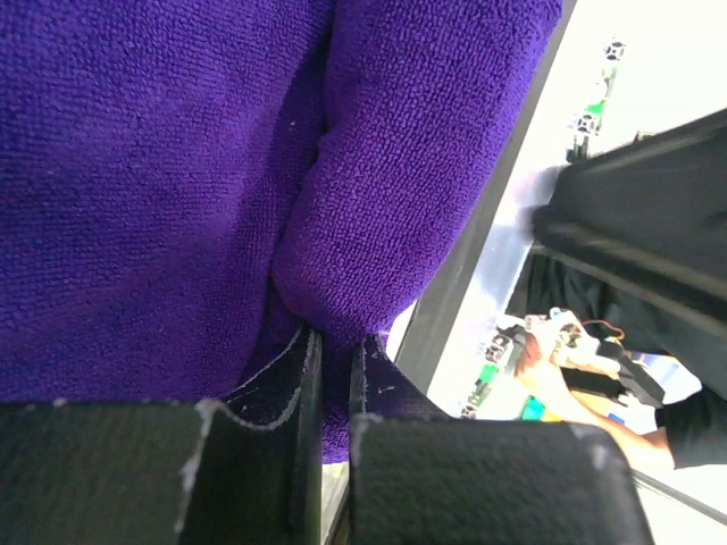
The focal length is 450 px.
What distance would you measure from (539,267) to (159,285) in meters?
1.112

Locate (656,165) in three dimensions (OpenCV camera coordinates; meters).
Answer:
(0.067, -0.025, 0.100)

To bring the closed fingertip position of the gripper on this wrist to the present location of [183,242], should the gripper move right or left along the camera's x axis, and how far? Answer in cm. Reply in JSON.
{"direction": "left", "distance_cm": 3.5}

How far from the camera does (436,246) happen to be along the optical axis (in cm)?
12.0

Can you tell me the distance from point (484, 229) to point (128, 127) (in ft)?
1.150

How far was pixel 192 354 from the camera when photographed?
0.396ft

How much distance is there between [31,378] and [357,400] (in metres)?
0.065

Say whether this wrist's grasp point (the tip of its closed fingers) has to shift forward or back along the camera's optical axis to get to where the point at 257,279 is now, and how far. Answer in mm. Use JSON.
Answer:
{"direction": "back", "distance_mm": 23}

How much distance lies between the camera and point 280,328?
135 mm

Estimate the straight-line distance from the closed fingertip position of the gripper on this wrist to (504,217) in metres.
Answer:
0.347

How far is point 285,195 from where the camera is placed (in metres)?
0.120

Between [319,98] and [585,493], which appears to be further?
[319,98]

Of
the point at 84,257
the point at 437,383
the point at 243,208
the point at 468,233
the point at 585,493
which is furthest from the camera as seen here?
the point at 437,383

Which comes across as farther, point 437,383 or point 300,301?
point 437,383

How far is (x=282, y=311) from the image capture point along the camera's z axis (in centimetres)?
13.3

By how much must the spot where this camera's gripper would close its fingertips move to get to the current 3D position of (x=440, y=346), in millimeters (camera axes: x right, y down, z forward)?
(79, 49, 267)

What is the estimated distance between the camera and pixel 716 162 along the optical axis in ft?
0.313

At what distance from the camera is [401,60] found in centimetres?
9.8

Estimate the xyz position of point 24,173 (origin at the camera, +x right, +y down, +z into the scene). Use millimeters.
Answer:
(-55, -17, 72)

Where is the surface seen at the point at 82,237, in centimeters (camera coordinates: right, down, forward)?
(-5.2, -0.7, 8.2)

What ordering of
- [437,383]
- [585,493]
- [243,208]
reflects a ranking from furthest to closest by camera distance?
1. [437,383]
2. [243,208]
3. [585,493]

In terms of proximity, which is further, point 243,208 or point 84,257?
point 243,208

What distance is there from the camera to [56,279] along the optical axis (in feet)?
0.268

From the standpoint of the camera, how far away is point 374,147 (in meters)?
0.104

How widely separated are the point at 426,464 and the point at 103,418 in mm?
24

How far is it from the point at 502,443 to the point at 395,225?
0.275ft
